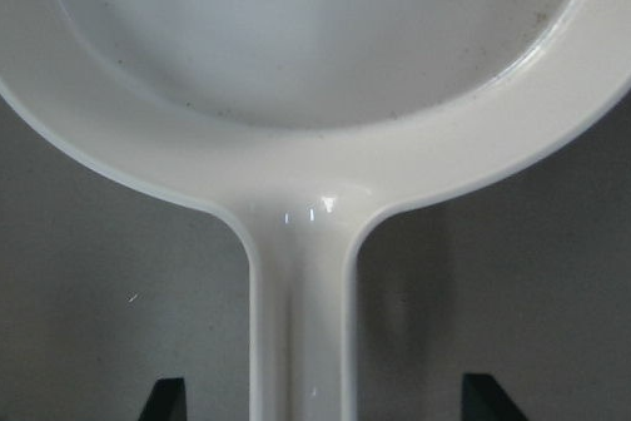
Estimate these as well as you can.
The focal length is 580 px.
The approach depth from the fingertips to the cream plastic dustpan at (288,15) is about 6 centimetres.
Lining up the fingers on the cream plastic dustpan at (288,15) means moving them 1 centimetre left and 11 centimetres up.
